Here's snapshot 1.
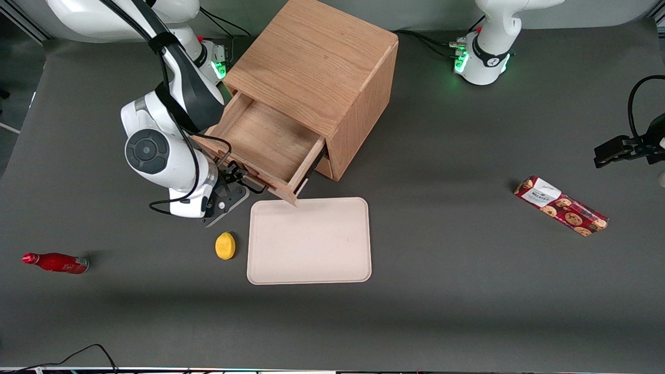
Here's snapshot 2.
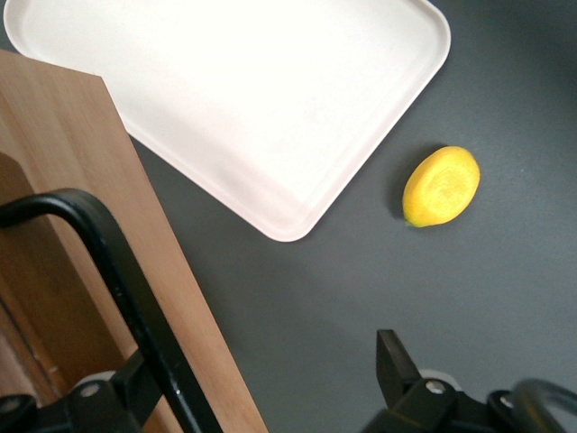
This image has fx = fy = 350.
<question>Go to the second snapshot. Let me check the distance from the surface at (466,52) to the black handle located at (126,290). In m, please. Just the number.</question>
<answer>0.353</answer>
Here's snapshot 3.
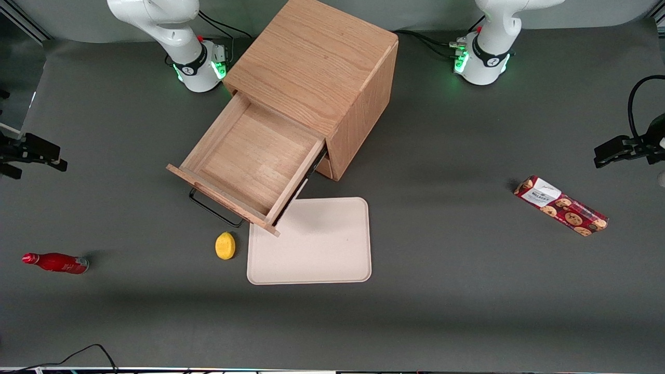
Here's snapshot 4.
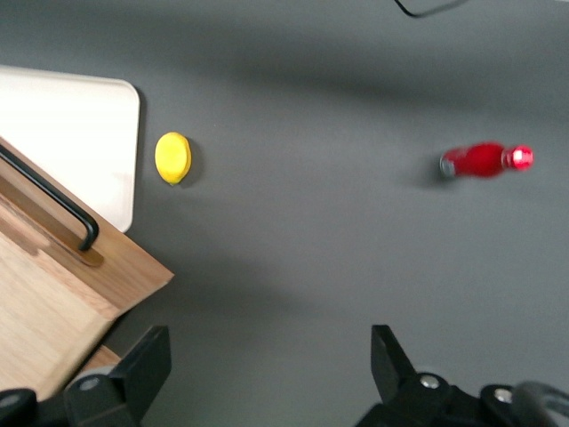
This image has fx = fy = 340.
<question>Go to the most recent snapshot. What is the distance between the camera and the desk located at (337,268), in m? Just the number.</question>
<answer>0.617</answer>
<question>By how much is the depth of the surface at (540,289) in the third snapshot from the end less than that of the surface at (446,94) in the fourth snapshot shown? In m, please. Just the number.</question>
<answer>0.207</answer>
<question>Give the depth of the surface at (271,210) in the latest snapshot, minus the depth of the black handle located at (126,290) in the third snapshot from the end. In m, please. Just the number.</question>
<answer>0.502</answer>
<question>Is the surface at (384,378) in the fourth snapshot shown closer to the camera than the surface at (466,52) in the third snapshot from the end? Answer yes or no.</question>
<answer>Yes.</answer>
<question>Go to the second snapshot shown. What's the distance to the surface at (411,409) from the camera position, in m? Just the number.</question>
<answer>0.083</answer>
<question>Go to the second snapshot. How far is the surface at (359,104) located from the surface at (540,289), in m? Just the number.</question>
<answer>0.280</answer>
